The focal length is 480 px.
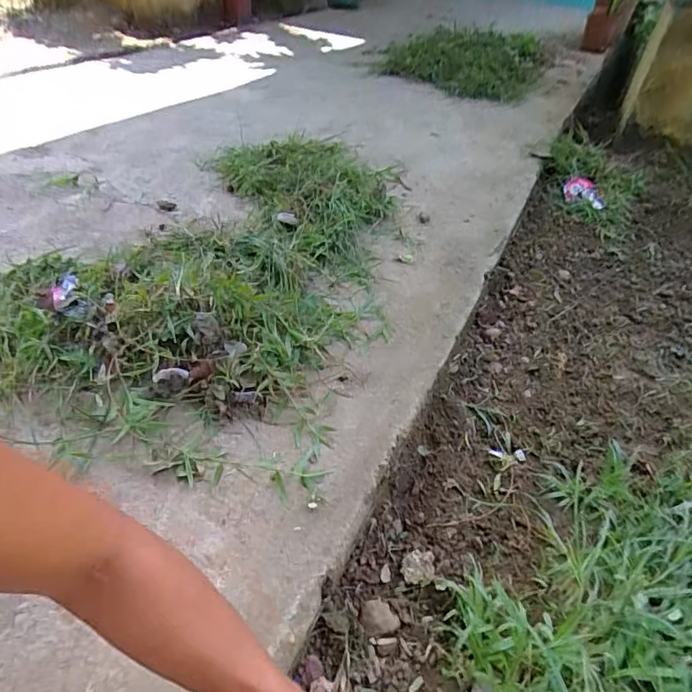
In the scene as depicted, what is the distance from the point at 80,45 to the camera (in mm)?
1665

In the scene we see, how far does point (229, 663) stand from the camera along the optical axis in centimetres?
35.0

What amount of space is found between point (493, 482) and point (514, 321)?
410 mm

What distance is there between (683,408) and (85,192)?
4.311 ft

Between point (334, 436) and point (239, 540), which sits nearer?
point (239, 540)

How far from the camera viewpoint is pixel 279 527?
559 mm

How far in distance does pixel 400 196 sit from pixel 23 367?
89.4 centimetres

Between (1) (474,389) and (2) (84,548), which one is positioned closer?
(2) (84,548)

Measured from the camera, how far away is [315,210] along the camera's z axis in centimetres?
104.3

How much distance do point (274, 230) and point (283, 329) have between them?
327mm

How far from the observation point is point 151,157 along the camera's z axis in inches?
55.64

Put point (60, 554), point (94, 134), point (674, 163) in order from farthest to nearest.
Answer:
point (674, 163) → point (94, 134) → point (60, 554)

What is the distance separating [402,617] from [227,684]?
0.905 ft

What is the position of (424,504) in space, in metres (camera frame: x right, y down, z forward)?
(0.110, 0.222, 0.676)

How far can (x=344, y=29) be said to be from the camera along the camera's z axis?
6.158 ft

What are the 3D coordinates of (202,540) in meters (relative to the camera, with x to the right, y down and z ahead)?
(-0.160, 0.217, 0.541)

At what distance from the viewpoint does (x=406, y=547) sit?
0.627 m

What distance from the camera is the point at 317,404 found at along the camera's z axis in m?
0.699

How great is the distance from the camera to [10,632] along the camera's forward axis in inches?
18.11

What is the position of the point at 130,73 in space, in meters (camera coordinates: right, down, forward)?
(-0.800, -1.009, 1.792)

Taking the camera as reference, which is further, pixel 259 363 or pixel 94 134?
pixel 94 134

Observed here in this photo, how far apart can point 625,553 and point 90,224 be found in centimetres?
111.7

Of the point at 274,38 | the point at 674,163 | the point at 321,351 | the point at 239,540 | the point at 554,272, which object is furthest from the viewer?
the point at 274,38
